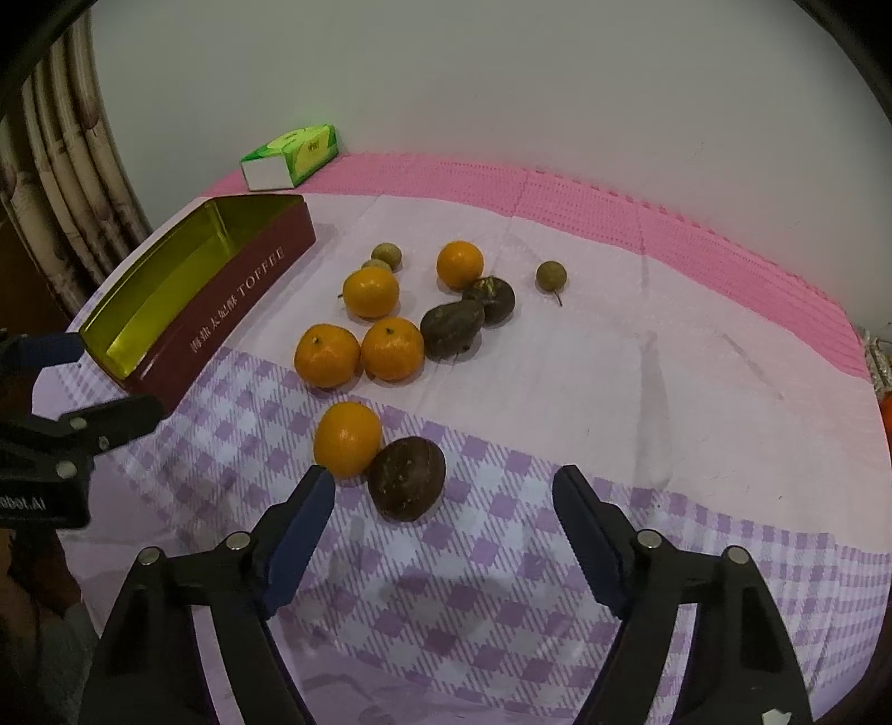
- The dark passion fruit width?
- 42 millimeters
- Measure the tangerine seen at (347, 439) to the dark passion fruit seen at (406, 478), straight line.
- 35 millimeters
- How far back from the lens is the tangerine?
- 159 millimeters
